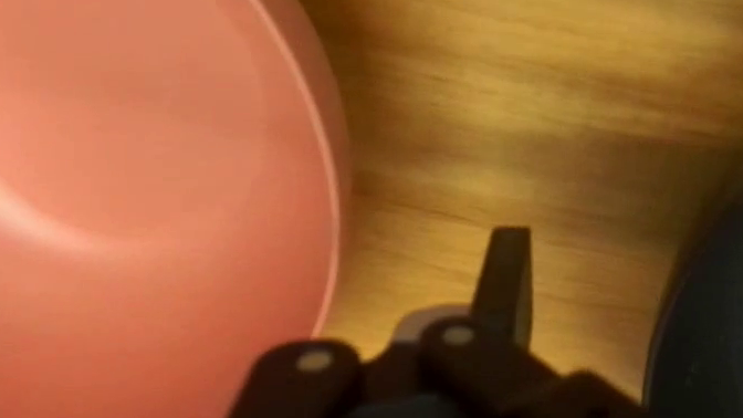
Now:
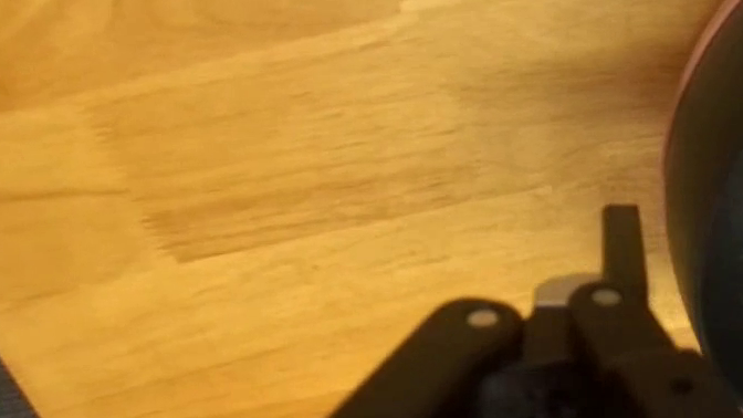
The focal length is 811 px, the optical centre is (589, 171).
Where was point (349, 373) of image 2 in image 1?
out of view
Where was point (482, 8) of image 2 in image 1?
out of view
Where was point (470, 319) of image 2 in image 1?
on the gripper
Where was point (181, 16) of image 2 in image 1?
out of view
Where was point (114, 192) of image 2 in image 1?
out of view
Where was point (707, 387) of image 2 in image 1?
on the gripper
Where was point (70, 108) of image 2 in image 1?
out of view
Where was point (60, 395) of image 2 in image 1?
out of view
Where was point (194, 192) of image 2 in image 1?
out of view
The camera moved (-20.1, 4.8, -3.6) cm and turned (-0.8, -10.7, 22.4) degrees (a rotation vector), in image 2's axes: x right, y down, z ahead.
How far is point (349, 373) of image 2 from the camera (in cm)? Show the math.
Same point in image 1: out of view, so can't triangulate
Estimated depth ≈ 35.4 cm
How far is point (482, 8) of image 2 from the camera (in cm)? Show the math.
Same point in image 1: out of view, so can't triangulate
Estimated depth ≈ 28.4 cm
